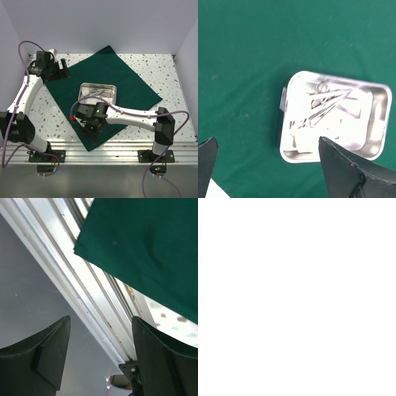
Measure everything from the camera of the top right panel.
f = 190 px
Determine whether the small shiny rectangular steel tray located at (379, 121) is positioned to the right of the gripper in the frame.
Yes.

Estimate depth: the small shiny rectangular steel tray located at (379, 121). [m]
0.410

